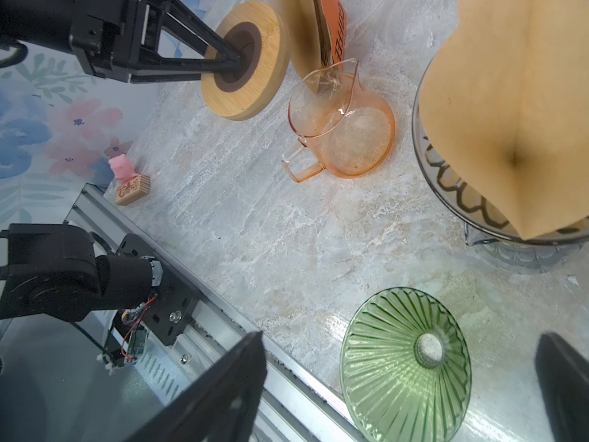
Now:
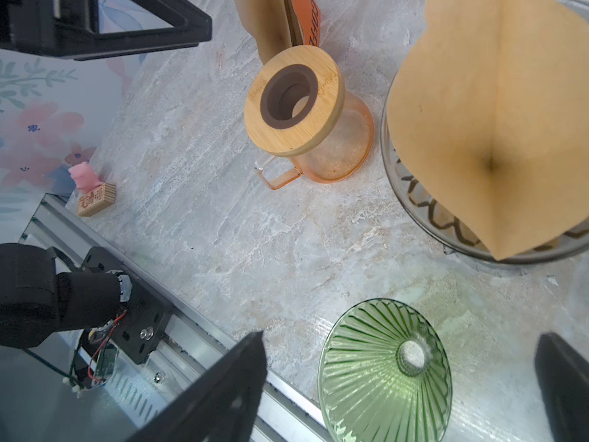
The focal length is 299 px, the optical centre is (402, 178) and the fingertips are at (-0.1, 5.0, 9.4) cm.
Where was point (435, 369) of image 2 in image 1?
[454, 359]
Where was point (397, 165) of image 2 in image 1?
[428, 152]
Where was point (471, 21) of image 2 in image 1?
[501, 17]
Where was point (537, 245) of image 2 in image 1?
[562, 226]
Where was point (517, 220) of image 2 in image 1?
[542, 205]
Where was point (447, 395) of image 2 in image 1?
[466, 383]
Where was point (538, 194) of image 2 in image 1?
[563, 183]
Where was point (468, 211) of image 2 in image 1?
[495, 195]
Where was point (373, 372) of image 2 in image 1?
[390, 361]
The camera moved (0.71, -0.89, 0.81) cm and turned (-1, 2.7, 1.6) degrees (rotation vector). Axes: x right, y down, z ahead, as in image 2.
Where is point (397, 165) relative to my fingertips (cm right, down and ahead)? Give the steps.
Same point in image 1: (428, 152)
Lens distortion: small
Corrected for the turn = (428, 152) rotated by (1, -2.7, -1.6) degrees = (413, 146)
Disparity in y = 146 - 165 = -19 px
Pixels from centre = 146 - 178 = -32 px
Depth = (focal length × move down - pixels from centre × move ahead) / disparity = (299 × (-0.89) - (-32) × 0.81) / (-19) = (-266.11 - (-25.92)) / (-19) = -240.19 / (-19) = 12.6 cm
Right of the camera = (x - centre x) × depth / focal length = (397 - 402) × 12.6 / 299 = -0.2 cm
Down from the camera = (y - centre y) × depth / focal length = (165 - 178) × 12.6 / 299 = -0.5 cm
From the fingertips = (right, down, depth) - fingertips = (-0.2, -0.5, 12.6) - (-0.1, 5.0, 9.4) = (-0.1, -5.5, 3.2) cm
Would the fingertips close on that exact spot? no
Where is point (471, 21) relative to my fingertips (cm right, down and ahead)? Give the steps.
Same point in image 1: (501, 17)
Lens distortion: small, but non-square pixels can throw off triangulation
Estimated depth ≈ 13.4 cm
Right of the camera ≈ 3.1 cm
Down from the camera ≈ -6.6 cm
From the fingertips = (right, down, depth) - fingertips = (3.1, -6.6, 13.4) - (-0.1, 5.0, 9.4) = (3.2, -11.6, 4.0) cm
Would the fingertips close on that exact spot? no
